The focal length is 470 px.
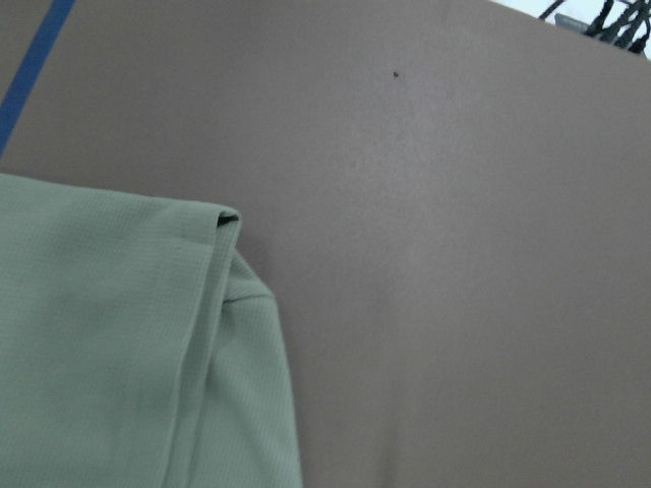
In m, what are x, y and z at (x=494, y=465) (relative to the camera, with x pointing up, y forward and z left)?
(-0.113, 0.238, -0.085)

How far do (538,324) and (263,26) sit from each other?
23.1cm

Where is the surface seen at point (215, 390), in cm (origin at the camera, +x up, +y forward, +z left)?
(-6.9, 21.8, 5.2)

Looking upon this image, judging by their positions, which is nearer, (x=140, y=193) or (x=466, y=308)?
(x=140, y=193)

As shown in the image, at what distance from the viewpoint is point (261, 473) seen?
213 millimetres

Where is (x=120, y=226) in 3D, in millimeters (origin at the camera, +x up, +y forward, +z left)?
(8, 227, 100)

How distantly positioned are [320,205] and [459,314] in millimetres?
95

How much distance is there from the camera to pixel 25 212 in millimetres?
220

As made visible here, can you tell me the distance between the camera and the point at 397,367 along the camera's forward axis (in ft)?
0.788

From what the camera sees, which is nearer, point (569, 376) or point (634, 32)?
point (569, 376)

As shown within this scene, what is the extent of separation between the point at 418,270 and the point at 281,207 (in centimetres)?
8.2

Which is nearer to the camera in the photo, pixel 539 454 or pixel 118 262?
pixel 118 262

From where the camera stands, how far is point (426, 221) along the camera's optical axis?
0.265m

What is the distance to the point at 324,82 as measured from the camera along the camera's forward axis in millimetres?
273

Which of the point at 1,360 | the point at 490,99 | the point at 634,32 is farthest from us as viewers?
the point at 634,32

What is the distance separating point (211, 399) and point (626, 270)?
24.9 centimetres

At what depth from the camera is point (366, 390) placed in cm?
23.4

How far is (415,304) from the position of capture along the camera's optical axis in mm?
251

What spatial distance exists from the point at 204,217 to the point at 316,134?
0.078m

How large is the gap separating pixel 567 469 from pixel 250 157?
0.234 metres

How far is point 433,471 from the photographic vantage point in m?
0.231

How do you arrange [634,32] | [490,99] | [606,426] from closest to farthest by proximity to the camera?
[606,426] → [490,99] → [634,32]

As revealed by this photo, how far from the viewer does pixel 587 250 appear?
28.2cm
